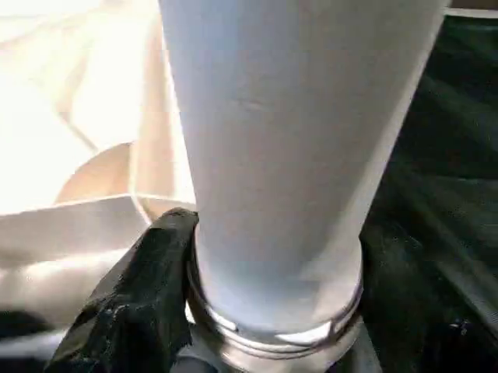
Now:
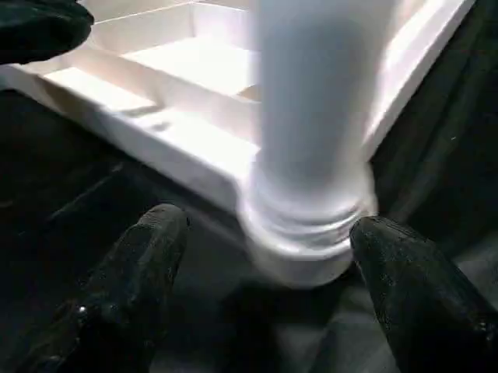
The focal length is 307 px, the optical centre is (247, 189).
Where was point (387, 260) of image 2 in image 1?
on the gripper
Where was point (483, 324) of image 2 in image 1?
on the gripper
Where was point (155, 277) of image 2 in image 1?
on the gripper
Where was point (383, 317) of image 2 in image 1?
on the gripper
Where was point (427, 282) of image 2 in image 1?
on the gripper
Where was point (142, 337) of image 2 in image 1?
on the gripper
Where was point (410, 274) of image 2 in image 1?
on the gripper
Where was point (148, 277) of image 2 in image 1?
on the gripper
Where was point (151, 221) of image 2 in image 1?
on the gripper
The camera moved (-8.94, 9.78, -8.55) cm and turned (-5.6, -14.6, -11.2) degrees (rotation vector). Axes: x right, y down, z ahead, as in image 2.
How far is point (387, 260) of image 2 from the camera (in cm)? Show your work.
Match in image 1: it moves with the camera, so can't triangulate
Depth ≈ 7.8 cm
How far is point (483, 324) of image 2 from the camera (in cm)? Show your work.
Match in image 1: it moves with the camera, so can't triangulate
Depth ≈ 5.5 cm
